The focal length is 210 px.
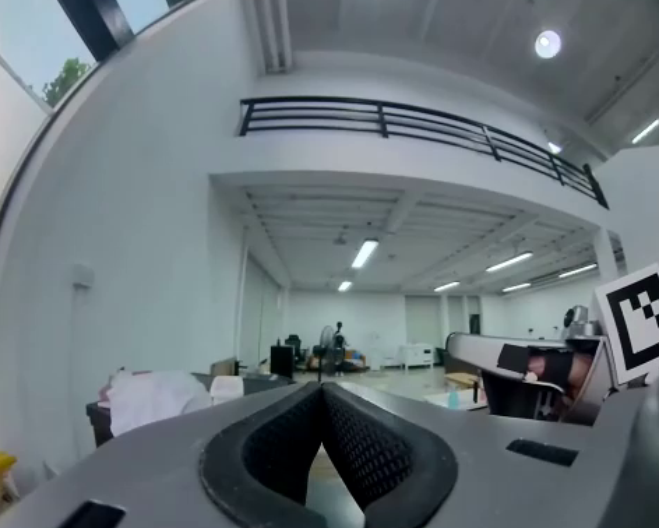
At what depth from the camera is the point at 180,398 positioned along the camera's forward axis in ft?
1.281

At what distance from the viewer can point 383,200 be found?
8.539ft

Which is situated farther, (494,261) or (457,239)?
(494,261)

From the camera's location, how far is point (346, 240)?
298.3 cm

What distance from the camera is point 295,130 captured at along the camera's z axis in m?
2.158

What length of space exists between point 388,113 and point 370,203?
1.129 metres

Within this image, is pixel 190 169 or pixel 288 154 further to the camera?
pixel 288 154

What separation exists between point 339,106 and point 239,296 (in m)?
2.676

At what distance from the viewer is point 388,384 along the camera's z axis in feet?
14.313

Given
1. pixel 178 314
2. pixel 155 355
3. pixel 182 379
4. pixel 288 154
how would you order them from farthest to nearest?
pixel 288 154 → pixel 178 314 → pixel 155 355 → pixel 182 379

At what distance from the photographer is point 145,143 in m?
0.900

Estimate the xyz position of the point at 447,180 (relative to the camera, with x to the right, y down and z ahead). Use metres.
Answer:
(1.112, -0.792, 1.822)

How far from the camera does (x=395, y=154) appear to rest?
6.088 feet

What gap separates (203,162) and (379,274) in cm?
500.3

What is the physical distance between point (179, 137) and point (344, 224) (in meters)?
2.403

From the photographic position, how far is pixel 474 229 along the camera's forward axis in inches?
128.61

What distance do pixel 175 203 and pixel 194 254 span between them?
45.8 cm

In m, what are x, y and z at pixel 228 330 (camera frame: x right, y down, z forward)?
(-1.161, 0.757, 2.199)

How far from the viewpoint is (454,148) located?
2.202 metres

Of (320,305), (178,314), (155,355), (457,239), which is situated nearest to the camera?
(155,355)

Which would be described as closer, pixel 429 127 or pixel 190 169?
pixel 190 169

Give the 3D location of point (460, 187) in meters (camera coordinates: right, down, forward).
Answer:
(1.277, -0.756, 1.869)

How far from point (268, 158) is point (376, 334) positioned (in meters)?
5.729
